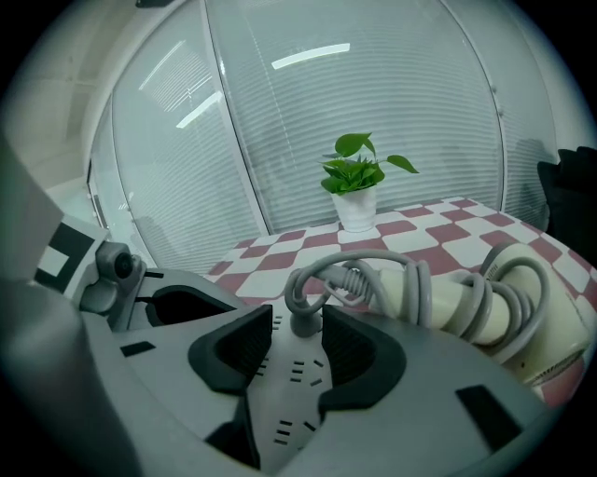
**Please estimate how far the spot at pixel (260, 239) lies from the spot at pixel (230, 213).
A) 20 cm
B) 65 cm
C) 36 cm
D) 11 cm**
A

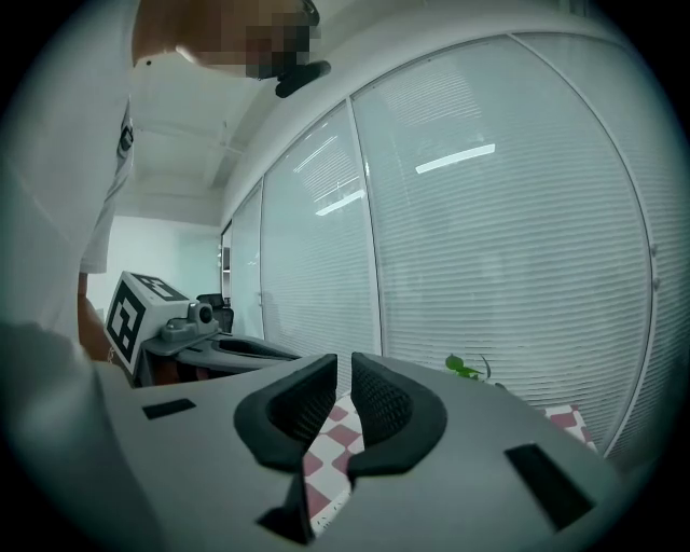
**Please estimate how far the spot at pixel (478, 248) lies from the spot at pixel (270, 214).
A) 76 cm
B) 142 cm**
B

